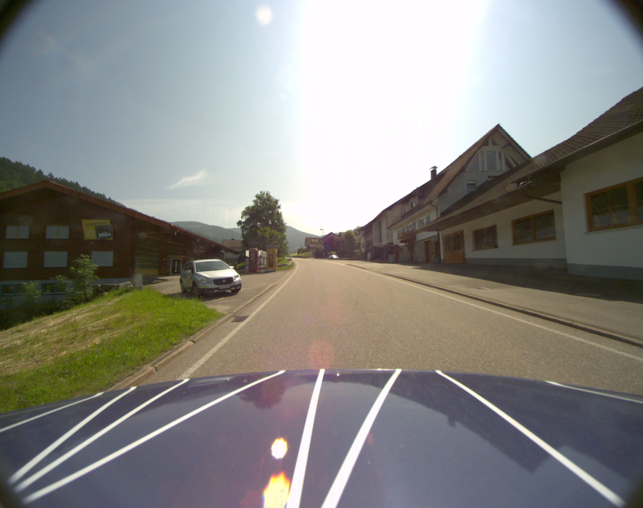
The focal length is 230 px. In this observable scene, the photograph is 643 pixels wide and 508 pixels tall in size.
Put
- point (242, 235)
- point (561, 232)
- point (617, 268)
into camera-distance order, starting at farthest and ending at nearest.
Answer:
point (242, 235) > point (561, 232) > point (617, 268)

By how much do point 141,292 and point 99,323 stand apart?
25.0ft

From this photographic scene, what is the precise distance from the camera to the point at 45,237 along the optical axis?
21218 mm

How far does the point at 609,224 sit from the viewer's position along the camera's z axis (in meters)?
7.85

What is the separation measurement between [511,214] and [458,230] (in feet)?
17.0

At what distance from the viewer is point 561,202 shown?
1043cm

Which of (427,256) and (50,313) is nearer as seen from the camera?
(50,313)

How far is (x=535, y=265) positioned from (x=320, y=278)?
39.0ft

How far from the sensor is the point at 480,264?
15771 millimetres

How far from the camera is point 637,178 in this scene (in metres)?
7.00

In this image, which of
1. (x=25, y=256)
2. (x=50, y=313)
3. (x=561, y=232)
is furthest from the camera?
(x=25, y=256)

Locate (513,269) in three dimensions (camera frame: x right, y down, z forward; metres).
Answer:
(10.50, 0.72, 12.40)

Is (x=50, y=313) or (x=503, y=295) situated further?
(x=50, y=313)

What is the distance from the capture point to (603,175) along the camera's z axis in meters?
7.86

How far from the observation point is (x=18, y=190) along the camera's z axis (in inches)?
792

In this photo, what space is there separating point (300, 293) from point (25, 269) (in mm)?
28451

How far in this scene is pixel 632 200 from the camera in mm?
7189

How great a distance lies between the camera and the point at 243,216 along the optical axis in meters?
62.5

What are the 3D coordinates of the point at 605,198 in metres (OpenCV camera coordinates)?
(10.62, -2.16, 8.47)

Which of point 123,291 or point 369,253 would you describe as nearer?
point 123,291

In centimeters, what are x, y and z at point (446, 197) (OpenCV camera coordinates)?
(1152, -554, 2103)

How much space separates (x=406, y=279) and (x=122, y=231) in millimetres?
26427

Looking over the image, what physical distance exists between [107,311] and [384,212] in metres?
38.7
